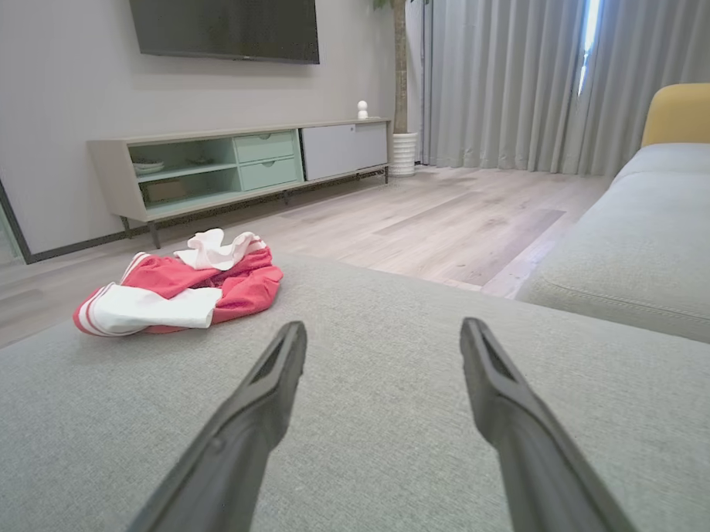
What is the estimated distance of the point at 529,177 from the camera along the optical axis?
314.8 centimetres

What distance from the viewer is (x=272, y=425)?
7.8 cm

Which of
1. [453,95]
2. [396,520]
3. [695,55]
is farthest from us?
[453,95]

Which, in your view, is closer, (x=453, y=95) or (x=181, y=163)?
(x=181, y=163)

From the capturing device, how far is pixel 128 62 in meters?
1.989

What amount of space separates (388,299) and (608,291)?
0.326 metres

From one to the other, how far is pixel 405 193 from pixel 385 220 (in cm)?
73.6

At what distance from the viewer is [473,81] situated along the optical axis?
3.562 m

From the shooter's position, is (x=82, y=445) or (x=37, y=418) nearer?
(x=82, y=445)

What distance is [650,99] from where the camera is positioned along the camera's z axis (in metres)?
2.767

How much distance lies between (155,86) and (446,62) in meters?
2.626

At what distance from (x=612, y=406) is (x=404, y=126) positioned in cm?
346.0

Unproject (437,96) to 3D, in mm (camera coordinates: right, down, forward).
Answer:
(806, -1634, 3803)

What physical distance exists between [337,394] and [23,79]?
2.172 metres

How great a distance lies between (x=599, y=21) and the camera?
2.851 metres

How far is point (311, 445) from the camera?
0.782 feet

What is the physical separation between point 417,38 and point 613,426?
4.156 metres

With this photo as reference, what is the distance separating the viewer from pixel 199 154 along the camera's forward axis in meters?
2.299

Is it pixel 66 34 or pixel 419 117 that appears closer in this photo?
pixel 66 34

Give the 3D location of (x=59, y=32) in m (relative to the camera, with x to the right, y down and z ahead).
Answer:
(-1.283, -1.012, 1.757)

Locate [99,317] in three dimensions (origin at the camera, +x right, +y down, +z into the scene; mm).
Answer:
(-242, 49, 368)

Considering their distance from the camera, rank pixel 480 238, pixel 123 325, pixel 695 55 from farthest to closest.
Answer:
pixel 695 55 > pixel 480 238 > pixel 123 325

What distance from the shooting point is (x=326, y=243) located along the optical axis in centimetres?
186.6
